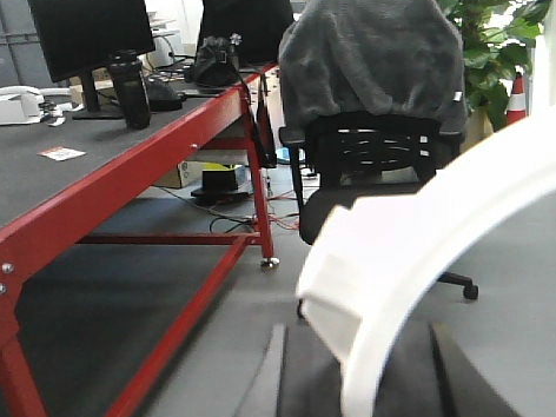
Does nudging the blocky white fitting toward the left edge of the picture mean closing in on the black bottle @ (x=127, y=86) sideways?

yes

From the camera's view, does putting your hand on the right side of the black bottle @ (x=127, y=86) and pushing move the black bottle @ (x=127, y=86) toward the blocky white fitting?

no

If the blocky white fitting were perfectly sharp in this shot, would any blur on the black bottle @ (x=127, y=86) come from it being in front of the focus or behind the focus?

behind the focus

